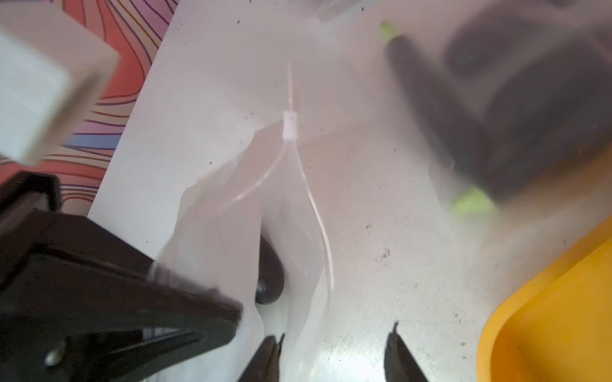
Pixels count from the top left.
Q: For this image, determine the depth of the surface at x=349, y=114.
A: Somewhere near 12.5 inches.
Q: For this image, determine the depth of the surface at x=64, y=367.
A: Somewhere near 4.7 inches.
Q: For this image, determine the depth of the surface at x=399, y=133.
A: Somewhere near 11.2 inches.
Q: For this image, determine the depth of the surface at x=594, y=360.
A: Somewhere near 7.4 inches.
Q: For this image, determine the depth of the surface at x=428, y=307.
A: Somewhere near 9.9 inches.
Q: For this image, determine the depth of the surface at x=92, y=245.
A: Somewhere near 5.0 inches.
